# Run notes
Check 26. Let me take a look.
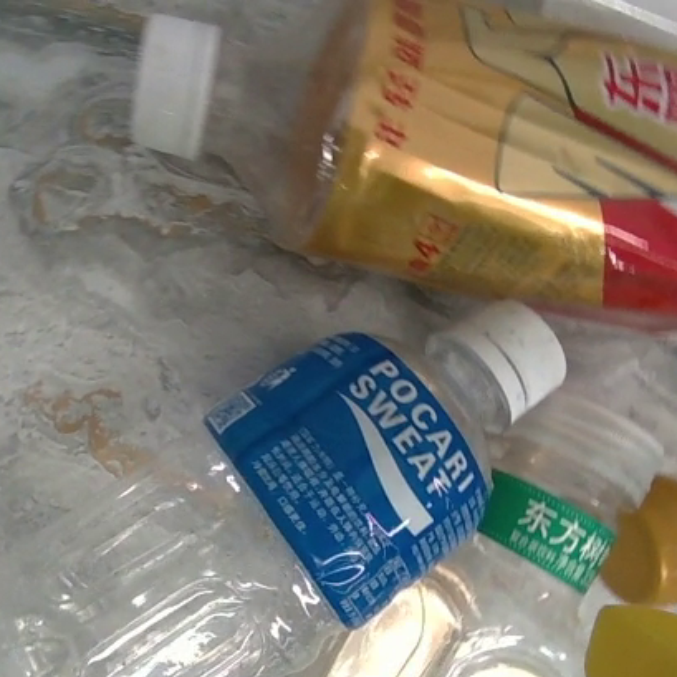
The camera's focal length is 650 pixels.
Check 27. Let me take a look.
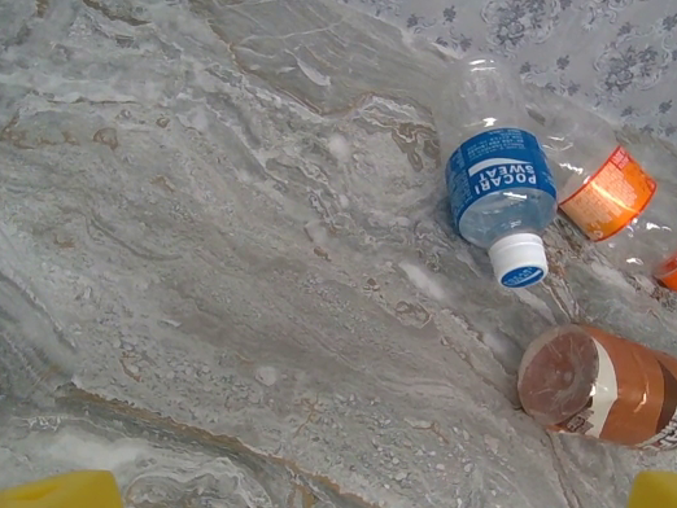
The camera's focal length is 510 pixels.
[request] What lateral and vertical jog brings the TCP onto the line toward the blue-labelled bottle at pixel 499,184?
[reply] 0.07 meters right and 0.01 meters up, then it's aligned.
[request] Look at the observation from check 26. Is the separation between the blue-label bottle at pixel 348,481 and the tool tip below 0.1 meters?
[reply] Yes.
